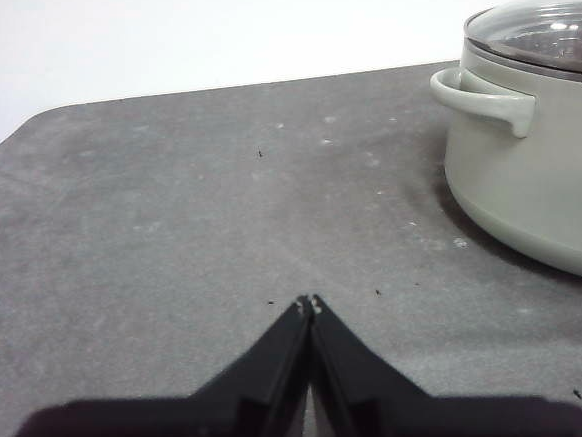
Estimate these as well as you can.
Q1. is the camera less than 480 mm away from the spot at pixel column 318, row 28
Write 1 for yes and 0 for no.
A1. 0

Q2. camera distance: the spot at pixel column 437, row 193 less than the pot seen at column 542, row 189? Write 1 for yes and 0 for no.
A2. 0

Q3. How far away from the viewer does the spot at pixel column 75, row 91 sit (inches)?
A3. 29.7

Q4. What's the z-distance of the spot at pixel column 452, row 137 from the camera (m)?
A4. 0.347

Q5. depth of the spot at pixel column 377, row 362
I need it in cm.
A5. 9.0

